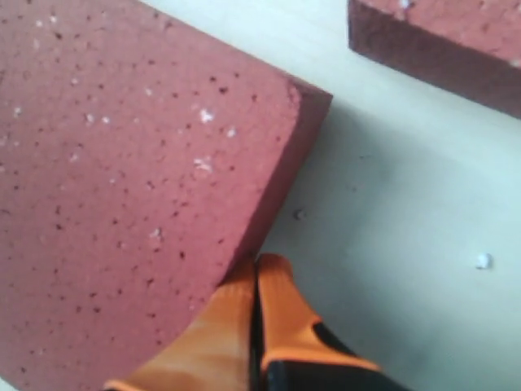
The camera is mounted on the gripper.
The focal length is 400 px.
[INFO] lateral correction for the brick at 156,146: left
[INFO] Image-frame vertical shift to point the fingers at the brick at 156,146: up
